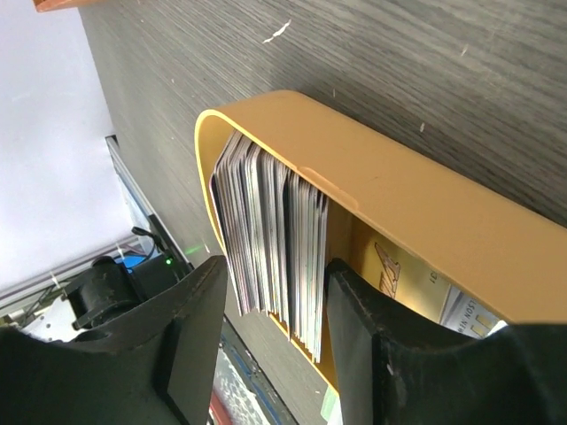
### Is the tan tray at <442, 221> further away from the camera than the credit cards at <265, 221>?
Nope.

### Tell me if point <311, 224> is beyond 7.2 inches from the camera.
Nope.

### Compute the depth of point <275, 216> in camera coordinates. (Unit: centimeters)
14.5 centimeters.

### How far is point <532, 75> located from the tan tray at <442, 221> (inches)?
1.6 inches.

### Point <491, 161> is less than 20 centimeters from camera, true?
Yep.

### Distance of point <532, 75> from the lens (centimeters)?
9.2 centimeters.

